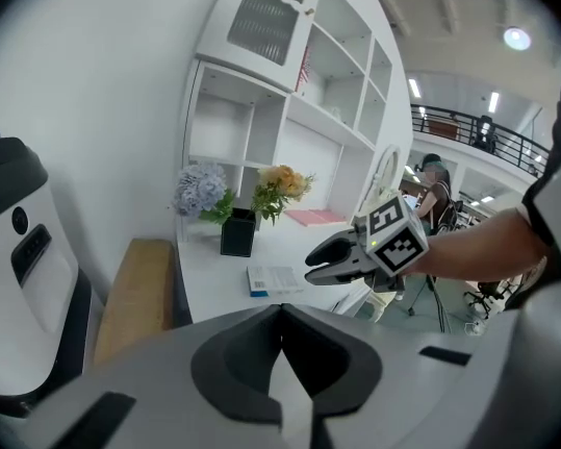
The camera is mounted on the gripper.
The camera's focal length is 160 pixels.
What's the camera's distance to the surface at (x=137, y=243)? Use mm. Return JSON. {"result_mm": 483}
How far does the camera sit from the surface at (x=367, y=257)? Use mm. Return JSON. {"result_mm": 212}
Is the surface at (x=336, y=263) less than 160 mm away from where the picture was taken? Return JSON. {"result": false}
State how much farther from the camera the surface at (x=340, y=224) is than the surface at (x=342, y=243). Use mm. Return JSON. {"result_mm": 709}
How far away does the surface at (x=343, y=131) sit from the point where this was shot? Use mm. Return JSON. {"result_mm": 695}
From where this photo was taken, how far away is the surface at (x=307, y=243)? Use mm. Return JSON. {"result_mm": 632}
